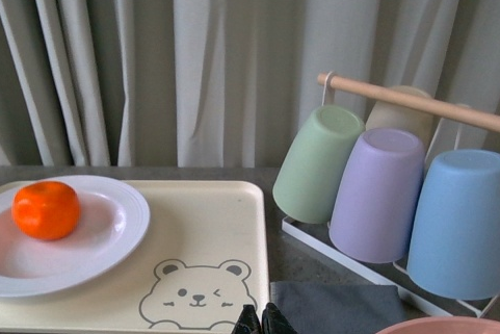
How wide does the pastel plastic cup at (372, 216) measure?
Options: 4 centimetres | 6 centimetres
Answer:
6 centimetres
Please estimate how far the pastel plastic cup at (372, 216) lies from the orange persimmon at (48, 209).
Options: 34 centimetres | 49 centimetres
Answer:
34 centimetres
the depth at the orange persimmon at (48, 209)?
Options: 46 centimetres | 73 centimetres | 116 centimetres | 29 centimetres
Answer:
46 centimetres
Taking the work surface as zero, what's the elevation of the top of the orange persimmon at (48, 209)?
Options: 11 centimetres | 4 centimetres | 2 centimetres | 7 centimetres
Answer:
7 centimetres
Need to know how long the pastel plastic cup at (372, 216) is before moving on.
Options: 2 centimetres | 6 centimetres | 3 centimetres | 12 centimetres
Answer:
12 centimetres
